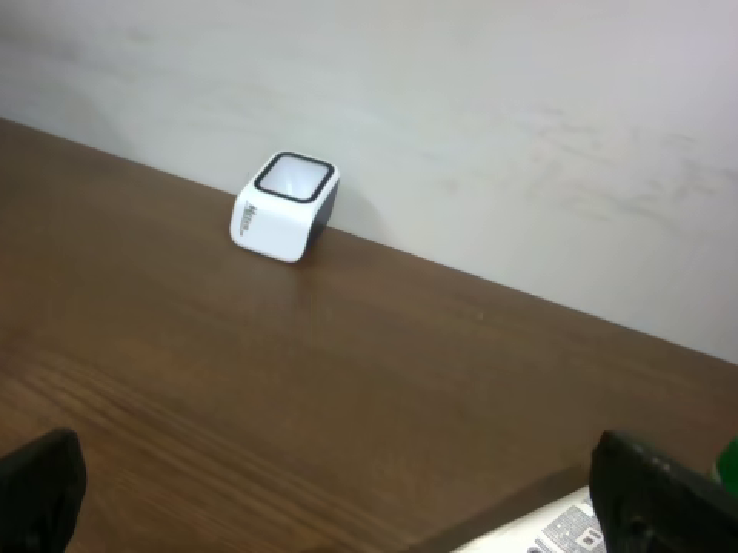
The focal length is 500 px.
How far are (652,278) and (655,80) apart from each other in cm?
21.1

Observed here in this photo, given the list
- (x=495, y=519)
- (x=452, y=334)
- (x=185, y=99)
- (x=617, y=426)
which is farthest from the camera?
(x=185, y=99)

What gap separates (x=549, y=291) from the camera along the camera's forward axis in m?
0.620

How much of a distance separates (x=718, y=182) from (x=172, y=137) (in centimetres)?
65.6

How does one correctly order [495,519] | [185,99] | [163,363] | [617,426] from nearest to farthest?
[495,519]
[163,363]
[617,426]
[185,99]

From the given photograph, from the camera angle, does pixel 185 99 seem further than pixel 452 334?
Yes

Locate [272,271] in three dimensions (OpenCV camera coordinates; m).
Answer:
(-0.102, -0.006, 0.520)

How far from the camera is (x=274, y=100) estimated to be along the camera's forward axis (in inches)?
24.61

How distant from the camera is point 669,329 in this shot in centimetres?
59.7

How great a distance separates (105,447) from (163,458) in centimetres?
3.5

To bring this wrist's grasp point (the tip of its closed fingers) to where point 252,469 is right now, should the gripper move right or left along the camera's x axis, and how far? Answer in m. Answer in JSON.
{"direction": "left", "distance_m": 0.064}

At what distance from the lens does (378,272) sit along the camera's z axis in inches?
22.77

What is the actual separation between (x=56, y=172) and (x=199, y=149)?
186 millimetres

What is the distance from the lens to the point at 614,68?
1.675 feet

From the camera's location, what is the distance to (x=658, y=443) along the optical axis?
1.384 ft

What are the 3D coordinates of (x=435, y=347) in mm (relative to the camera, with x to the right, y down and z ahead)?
(60, 66, 466)

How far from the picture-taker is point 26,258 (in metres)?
0.432

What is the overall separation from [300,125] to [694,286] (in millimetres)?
490

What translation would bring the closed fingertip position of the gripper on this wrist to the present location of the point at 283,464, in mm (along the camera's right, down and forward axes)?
(-46, 83, 214)

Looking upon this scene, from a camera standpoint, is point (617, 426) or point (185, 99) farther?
point (185, 99)

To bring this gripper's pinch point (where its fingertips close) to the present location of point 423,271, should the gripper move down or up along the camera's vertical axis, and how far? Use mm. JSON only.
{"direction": "up", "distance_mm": 41}

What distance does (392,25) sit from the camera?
553 millimetres

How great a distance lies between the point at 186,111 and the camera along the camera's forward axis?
0.665 meters

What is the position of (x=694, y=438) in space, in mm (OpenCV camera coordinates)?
(274, 137, 441)

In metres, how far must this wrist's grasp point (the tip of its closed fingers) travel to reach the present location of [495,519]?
0.262
